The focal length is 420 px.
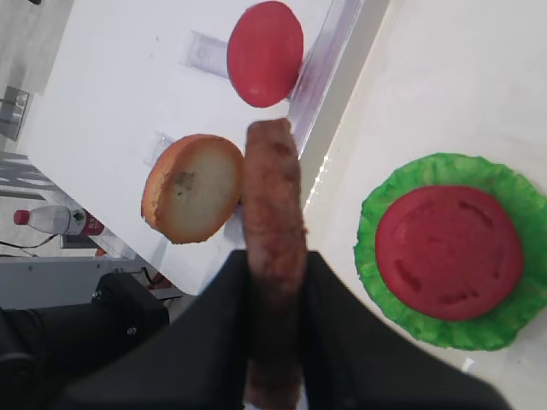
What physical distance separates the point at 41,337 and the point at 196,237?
0.182 metres

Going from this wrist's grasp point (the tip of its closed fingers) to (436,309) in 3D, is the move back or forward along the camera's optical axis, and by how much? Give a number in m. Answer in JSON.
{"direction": "forward", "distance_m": 0.129}

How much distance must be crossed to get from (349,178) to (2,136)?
3333mm

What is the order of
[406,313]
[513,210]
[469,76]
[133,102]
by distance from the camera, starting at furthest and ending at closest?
1. [133,102]
2. [469,76]
3. [406,313]
4. [513,210]

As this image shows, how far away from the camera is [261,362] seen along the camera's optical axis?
107mm

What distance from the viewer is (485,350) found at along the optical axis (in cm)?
24.3

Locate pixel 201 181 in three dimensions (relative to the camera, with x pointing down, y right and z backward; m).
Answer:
(-0.008, -0.060, -0.336)

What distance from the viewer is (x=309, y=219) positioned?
34.9 cm

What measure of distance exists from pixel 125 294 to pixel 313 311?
41.7 cm

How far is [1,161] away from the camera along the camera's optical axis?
62.75 inches

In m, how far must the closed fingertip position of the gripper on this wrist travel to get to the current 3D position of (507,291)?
0.173

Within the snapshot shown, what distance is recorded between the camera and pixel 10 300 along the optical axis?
88.3cm

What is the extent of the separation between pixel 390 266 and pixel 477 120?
0.115 m

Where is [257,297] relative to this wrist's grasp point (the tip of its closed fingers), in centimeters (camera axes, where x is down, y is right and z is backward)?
(0.1, -0.4, 1.9)

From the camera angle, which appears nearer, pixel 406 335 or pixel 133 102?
pixel 406 335

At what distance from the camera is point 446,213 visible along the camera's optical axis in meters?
0.256

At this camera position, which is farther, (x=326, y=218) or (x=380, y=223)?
(x=326, y=218)

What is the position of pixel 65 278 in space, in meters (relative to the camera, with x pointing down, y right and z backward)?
(0.195, -0.478, -0.954)

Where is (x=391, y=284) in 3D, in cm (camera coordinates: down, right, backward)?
(6.0, 7.4, -26.8)

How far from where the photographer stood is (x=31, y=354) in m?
0.369

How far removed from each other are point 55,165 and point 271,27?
0.420 metres

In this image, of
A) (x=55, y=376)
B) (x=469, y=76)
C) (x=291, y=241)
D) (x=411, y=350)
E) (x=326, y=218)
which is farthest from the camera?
(x=55, y=376)

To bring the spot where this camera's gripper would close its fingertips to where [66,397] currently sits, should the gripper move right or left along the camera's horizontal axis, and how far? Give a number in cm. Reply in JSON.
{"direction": "left", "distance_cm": 2.6}

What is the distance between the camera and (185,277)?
428mm

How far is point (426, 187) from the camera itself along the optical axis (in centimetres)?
26.6

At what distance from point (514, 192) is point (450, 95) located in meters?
0.085
